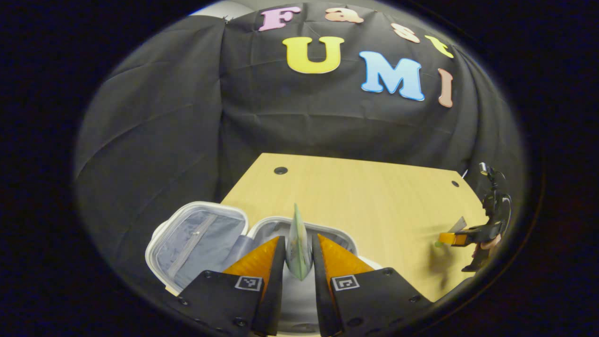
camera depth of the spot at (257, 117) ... 87.3 cm
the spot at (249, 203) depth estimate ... 48.9 cm
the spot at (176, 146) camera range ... 65.3 cm
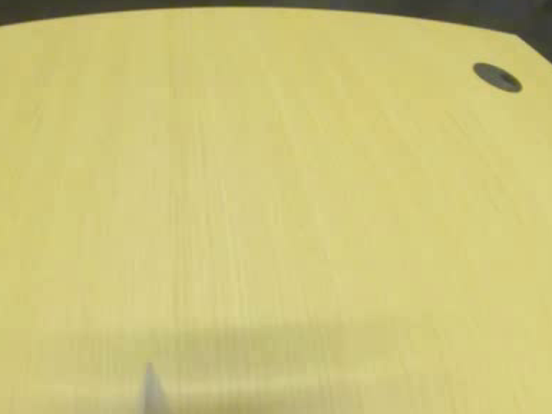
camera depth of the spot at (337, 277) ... 22.2 cm
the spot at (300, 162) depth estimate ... 27.7 cm
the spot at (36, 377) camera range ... 16.1 cm
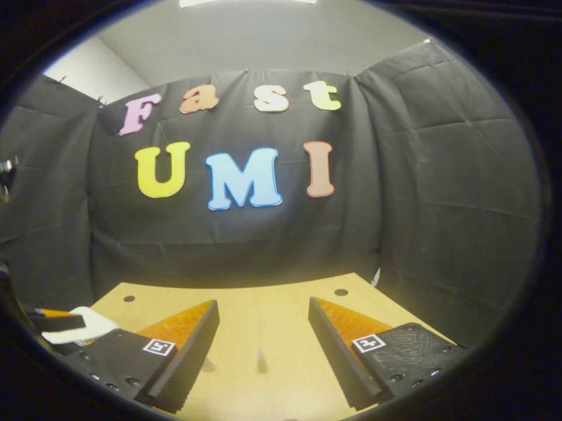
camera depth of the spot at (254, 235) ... 86.1 cm
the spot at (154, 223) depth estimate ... 78.1 cm
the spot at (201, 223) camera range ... 82.3 cm
